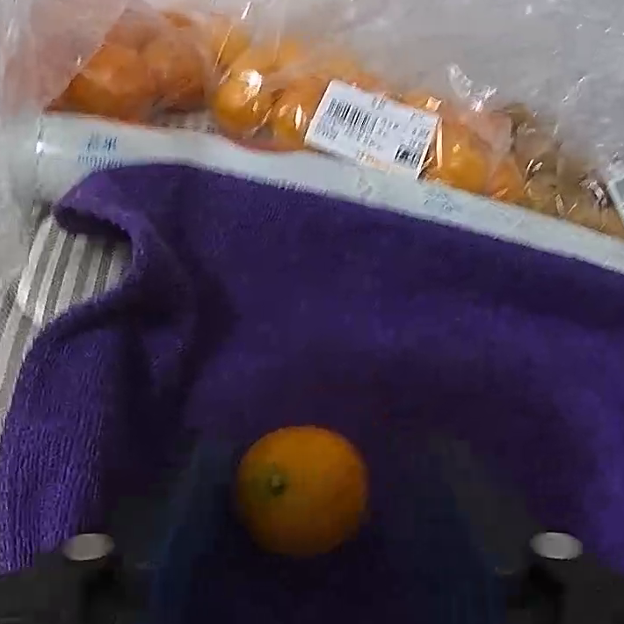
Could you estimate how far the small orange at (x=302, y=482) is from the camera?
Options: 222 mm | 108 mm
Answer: 108 mm
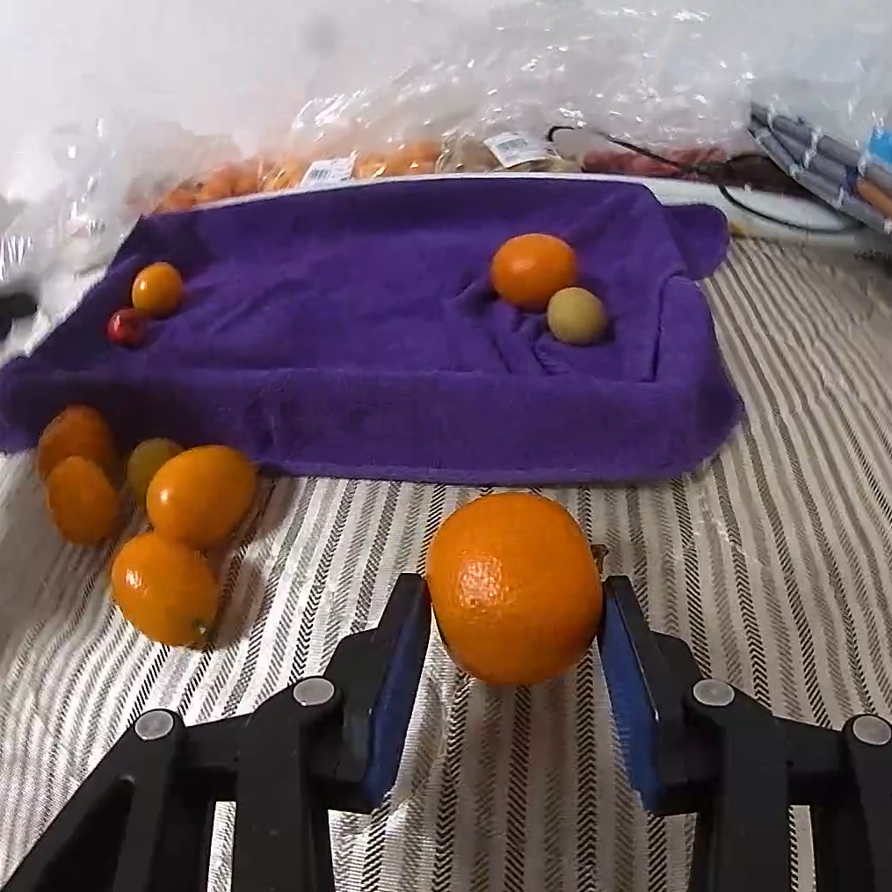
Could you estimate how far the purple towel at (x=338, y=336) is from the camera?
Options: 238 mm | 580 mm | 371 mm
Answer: 238 mm
